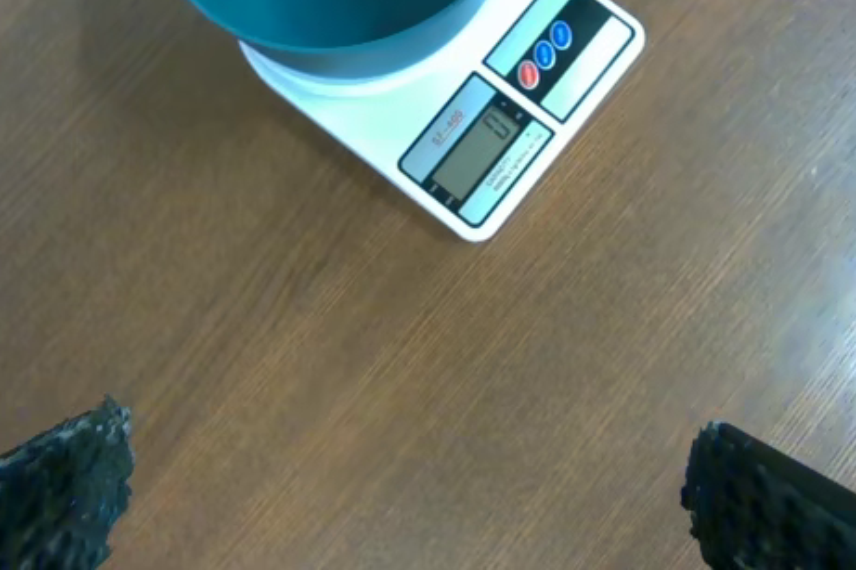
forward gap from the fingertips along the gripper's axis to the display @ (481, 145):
23.9 cm.
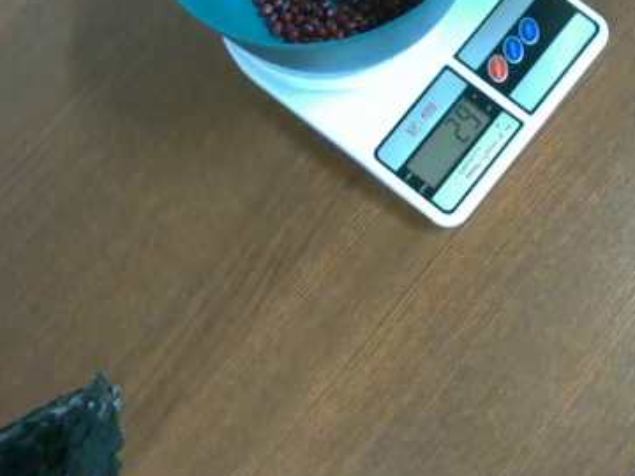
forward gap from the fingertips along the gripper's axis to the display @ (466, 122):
24.3 cm.
